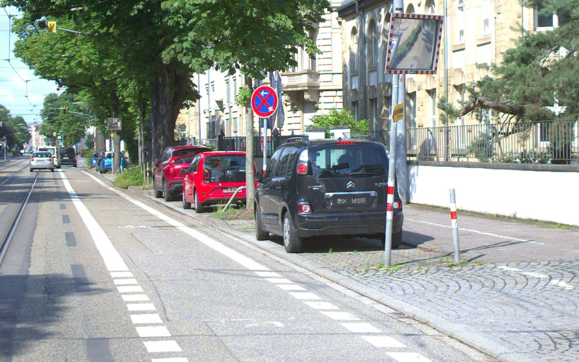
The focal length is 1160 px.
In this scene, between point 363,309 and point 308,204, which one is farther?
point 308,204

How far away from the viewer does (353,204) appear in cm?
1662

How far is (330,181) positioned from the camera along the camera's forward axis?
1665 cm

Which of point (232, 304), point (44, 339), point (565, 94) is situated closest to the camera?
point (44, 339)

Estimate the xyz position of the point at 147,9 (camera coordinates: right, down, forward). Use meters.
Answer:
(-5.07, -6.07, 41.47)

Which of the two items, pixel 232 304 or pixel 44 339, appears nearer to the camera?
pixel 44 339

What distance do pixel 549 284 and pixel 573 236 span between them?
589 centimetres

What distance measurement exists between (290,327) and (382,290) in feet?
9.91

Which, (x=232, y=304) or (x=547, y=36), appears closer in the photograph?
(x=232, y=304)

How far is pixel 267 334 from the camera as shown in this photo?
986 cm

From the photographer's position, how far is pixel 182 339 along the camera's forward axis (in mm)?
9677

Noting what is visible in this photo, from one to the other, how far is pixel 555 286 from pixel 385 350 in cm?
407

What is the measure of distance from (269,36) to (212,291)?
13.5m

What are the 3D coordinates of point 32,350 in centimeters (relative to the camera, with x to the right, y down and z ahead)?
(-198, 130, 894)

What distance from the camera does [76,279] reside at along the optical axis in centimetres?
1377

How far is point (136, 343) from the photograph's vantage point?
9.44 meters

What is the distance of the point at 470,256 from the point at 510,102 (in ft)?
49.1

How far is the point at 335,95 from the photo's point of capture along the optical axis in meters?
66.7

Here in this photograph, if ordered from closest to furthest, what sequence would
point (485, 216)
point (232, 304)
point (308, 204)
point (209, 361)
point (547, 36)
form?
point (209, 361), point (232, 304), point (308, 204), point (485, 216), point (547, 36)

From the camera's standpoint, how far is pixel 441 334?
1040cm

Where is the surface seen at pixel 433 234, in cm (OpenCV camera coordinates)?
(250, 91, 2015)

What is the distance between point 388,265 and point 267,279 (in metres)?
2.03

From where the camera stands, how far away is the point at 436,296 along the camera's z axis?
12856 mm
